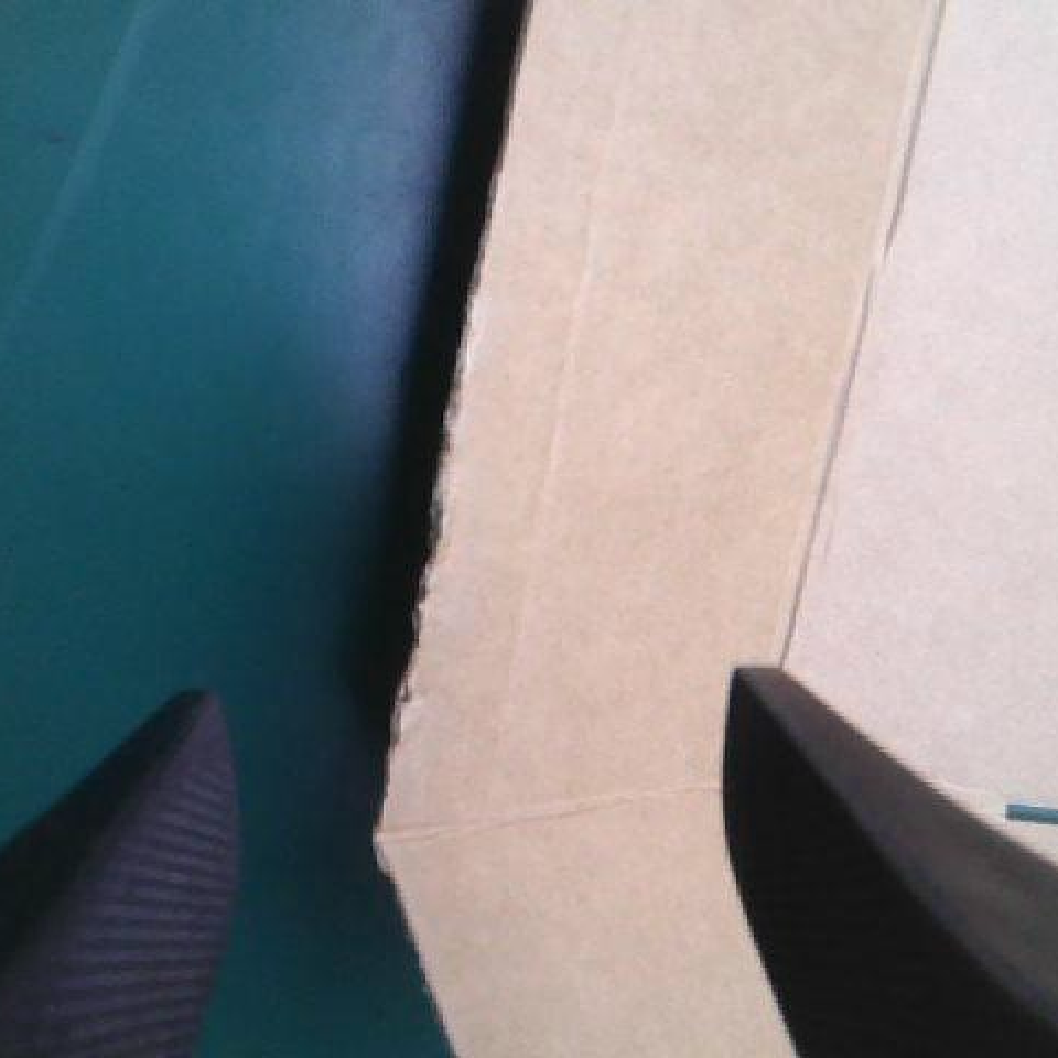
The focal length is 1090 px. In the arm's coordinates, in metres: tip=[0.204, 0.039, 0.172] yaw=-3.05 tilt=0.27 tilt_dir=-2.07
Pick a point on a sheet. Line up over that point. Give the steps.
Sheet: at (651, 441)
Where the gripper would land: (392, 563)
Gap right in the image ≈ 0.053 m
Gap up in the image ≈ 0.023 m
Image right, in the arm's axes = (cos(yaw), sin(yaw)) = (cos(-3.05), sin(-3.05)) = (-0.996, -0.091)
Image up, in the arm's axes = (-sin(yaw), cos(yaw)) = (0.091, -0.996)
Move = gap right × image right + gap up × image up = 0.053 × (-0.996, -0.091) + 0.023 × (0.091, -0.996) = (-0.051, -0.028) m
New position = tip + move = (0.204, 0.039) + (-0.051, -0.028) = (0.153, 0.011) m
Distance to move = √((-0.051)² + (-0.028)²) = 0.058 m
Lined up already (within 0.02 m)? 0.058 ≥ 0.02, so no
